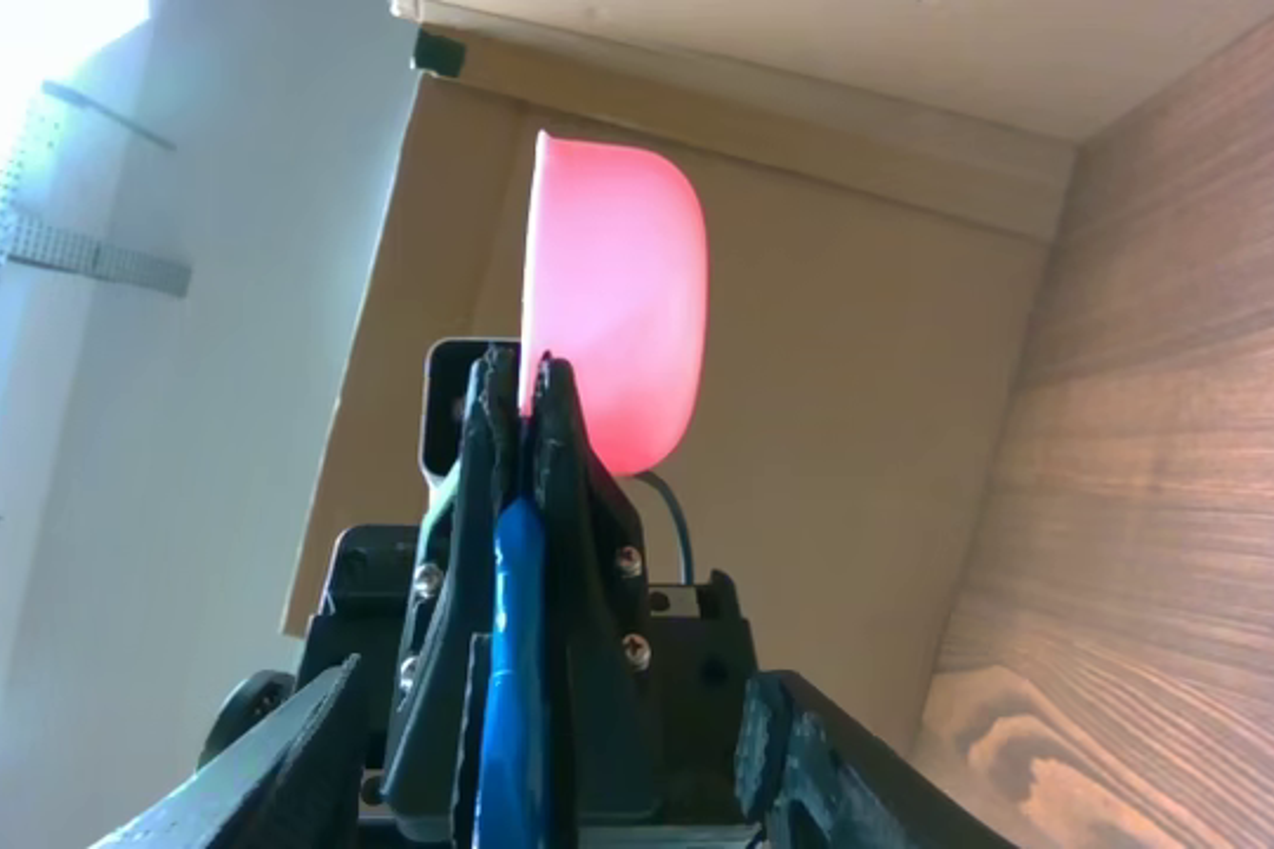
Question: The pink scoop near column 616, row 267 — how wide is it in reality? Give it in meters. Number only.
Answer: 0.033

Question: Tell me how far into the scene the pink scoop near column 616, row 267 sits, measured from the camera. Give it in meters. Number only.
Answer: 0.136

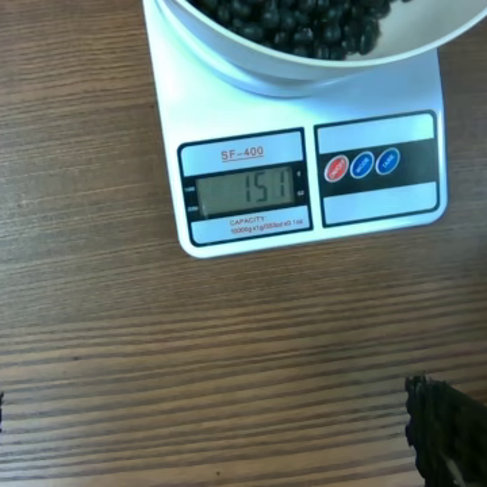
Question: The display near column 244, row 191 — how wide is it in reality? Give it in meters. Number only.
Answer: 0.020

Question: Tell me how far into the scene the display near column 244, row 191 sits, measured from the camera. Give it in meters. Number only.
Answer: 0.236

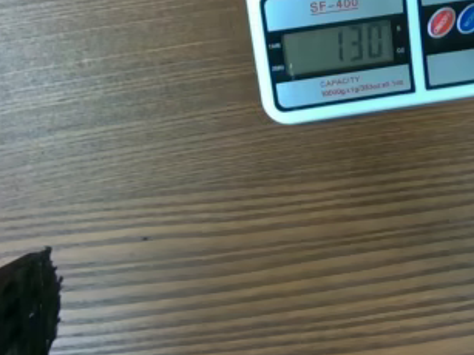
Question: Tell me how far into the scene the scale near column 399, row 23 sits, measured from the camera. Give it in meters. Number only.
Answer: 0.237

